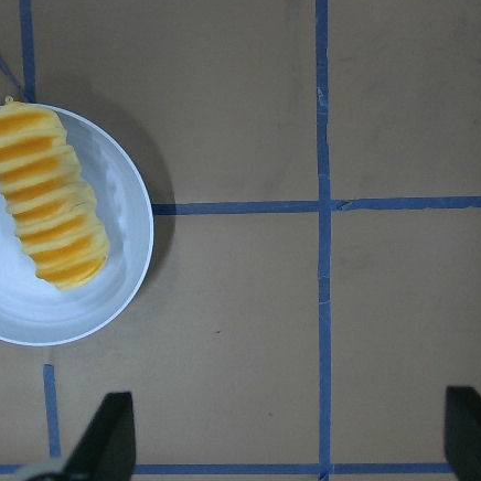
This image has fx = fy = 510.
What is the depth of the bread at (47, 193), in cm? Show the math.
Real span ~ 14.9 cm
Endpoints: (11, 103), (83, 284)
Apparent span = sqrt((83 - 11)**2 + (284 - 103)**2) = 195 px
Distance = focal length * real span / apparent span = 510 * 14.9 / 195 = 39.0 cm
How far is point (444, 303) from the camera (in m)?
0.441
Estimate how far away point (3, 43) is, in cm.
42.5
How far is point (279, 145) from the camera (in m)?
0.428
